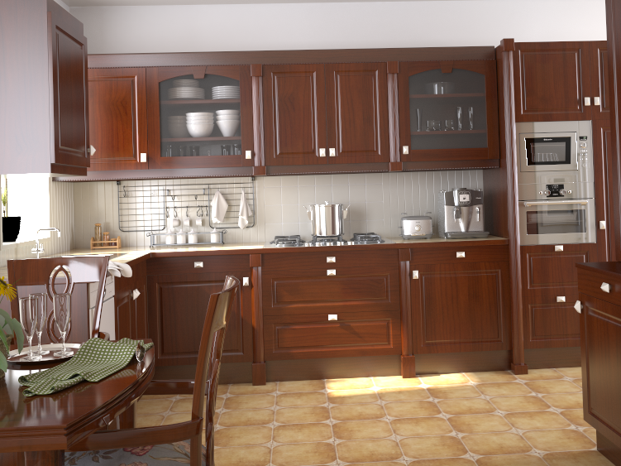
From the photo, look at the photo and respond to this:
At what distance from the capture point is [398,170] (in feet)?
14.8

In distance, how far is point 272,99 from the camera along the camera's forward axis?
4.52m

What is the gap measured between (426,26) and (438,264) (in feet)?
5.58

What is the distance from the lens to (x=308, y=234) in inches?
198

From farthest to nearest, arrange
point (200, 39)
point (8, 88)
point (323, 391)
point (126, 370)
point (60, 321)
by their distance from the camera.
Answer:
point (200, 39), point (323, 391), point (8, 88), point (60, 321), point (126, 370)

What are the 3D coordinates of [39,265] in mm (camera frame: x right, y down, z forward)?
(-934, 108, 2578)

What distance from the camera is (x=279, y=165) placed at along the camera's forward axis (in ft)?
14.9

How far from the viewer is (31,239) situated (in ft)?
14.0

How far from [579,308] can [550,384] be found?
4.15 ft

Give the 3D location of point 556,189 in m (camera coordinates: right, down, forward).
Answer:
(1.52, -0.27, 4.47)

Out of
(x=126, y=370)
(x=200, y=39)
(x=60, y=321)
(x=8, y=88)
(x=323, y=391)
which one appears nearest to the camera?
(x=126, y=370)

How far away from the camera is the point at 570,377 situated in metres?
4.31

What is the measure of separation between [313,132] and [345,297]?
3.41 ft

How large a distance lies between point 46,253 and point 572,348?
325cm

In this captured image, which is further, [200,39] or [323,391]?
[200,39]

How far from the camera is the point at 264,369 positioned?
4.44 metres

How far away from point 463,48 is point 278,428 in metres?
2.56

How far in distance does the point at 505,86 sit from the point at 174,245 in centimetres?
239

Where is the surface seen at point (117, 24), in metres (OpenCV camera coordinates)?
(-1.31, -1.41, 4.92)

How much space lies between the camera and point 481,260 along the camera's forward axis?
4477 mm

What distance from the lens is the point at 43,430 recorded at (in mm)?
1286

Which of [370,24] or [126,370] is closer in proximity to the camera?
[126,370]

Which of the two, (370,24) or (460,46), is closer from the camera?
(460,46)
